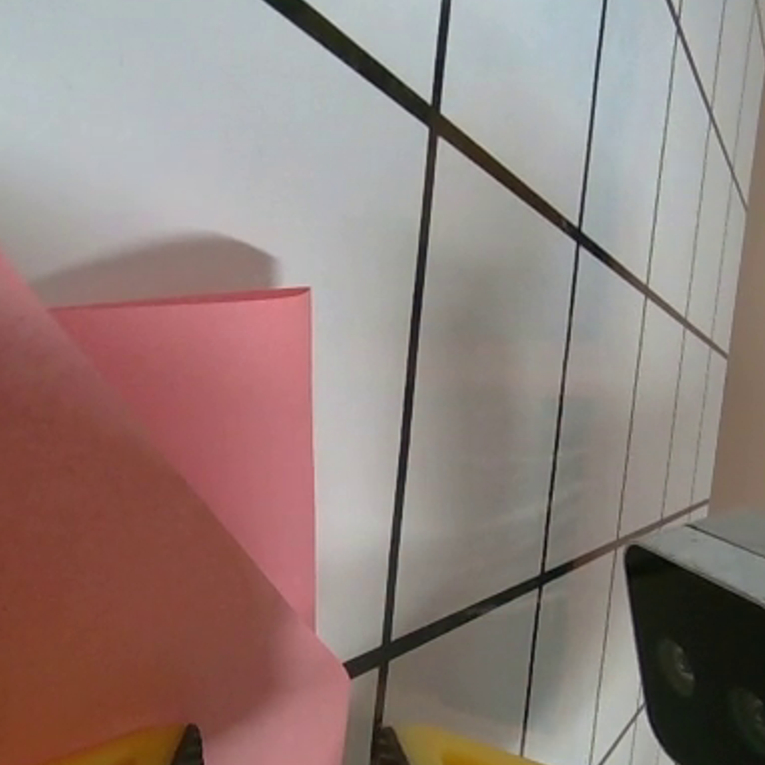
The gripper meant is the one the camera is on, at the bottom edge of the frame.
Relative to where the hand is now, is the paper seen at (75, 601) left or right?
left
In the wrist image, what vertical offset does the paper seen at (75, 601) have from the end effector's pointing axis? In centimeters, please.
up by 2.5 centimeters
